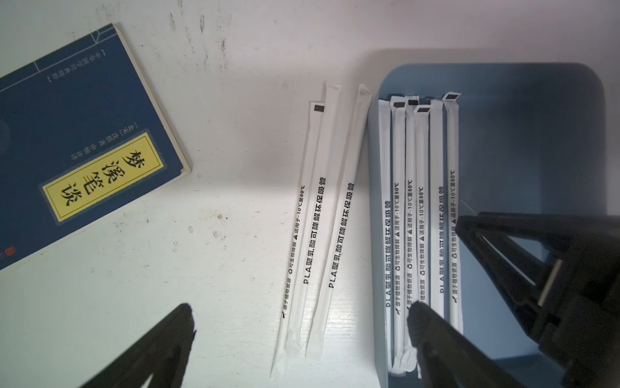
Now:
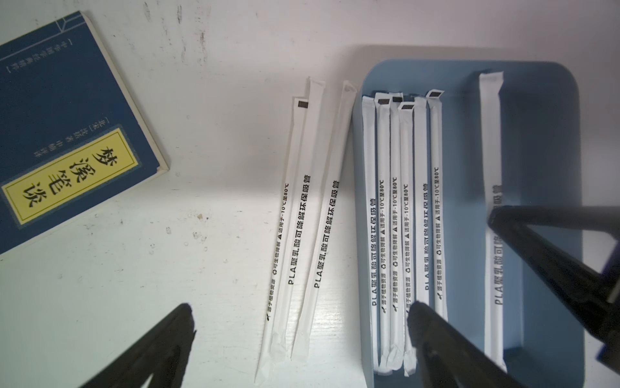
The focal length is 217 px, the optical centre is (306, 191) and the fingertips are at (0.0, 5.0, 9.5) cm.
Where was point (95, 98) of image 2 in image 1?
[125, 104]
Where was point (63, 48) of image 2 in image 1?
[97, 58]
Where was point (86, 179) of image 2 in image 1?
[116, 180]
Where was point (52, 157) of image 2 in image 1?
[86, 160]
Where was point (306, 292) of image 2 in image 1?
[320, 291]
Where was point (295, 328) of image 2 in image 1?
[310, 326]
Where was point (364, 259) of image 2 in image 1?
[379, 261]
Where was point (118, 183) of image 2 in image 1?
[145, 184]
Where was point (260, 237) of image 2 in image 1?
[276, 237]
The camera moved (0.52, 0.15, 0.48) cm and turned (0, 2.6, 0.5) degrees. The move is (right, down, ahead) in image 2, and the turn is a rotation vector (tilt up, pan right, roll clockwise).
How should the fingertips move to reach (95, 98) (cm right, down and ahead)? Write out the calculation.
Same point in image 1: (125, 104)
Lens distortion: small
Corrected for the turn = (125, 104) rotated by (0, -2.6, -0.5) degrees = (107, 102)
Disparity in x = 107 - 95 = 12 px
Pixels from centre = 107 - 306 = -199 px
Depth = (focal length * move right - pixels from centre * move ahead) / disparity = (217 * 0.52 - (-199) * 0.48) / 12 = (112.84 - (-95.52)) / 12 = 208.36 / 12 = 17.4 cm
Right of the camera ~ -17.0 cm
Down from the camera ~ -7.0 cm
Offset = (right, down, depth) - fingertips = (-17.0, -7.0, 17.4) - (0.0, 5.0, 9.5) = (-17.0, -12.0, 7.9) cm
Between the fingers? no
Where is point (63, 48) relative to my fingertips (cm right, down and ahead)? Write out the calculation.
Same point in image 1: (97, 58)
Lens distortion: small
Corrected for the turn = (97, 58) rotated by (0, -2.6, -0.5) degrees = (76, 54)
Disparity in x = 76 - 63 = 13 px
Pixels from centre = 76 - 306 = -230 px
Depth = (focal length * move right - pixels from centre * move ahead) / disparity = (217 * 0.52 - (-230) * 0.48) / 13 = (112.84 - (-110.4)) / 13 = 223.24 / 13 = 17.2 cm
Right of the camera ~ -19.3 cm
Down from the camera ~ -10.7 cm
Offset = (right, down, depth) - fingertips = (-19.3, -10.7, 17.2) - (0.0, 5.0, 9.5) = (-19.3, -15.7, 7.7) cm
Between the fingers? no
